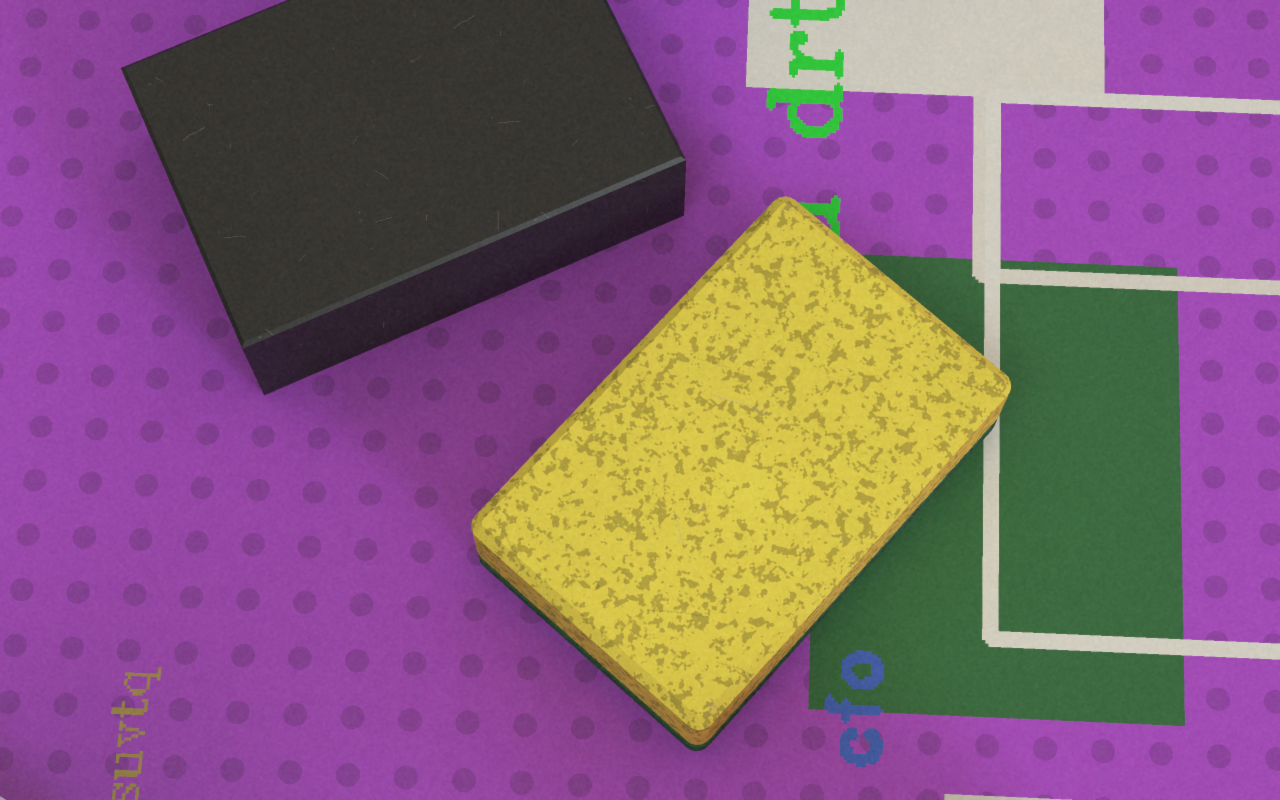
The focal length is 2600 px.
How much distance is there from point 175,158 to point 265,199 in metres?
0.019

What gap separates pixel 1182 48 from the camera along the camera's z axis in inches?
20.41

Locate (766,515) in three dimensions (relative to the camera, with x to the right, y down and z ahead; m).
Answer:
(0.023, 0.021, 0.464)

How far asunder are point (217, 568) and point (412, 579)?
3.7 centimetres

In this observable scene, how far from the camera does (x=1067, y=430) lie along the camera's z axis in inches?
19.49

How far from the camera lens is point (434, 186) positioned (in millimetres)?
478

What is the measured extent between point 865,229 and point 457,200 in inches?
3.28

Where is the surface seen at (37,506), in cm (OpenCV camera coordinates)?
(-11.4, 2.0, 49.1)

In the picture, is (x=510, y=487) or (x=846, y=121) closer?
(x=510, y=487)

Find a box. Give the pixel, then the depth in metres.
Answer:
(401, 161), 0.479 metres

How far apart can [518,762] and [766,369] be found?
85 mm

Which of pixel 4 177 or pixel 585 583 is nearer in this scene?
pixel 585 583

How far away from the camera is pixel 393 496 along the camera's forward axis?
49.2 centimetres

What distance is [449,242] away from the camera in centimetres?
47.5

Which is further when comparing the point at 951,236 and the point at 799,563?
the point at 951,236

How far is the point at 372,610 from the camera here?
0.485 meters

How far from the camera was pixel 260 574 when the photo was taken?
1.598ft

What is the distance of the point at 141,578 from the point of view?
0.487 meters
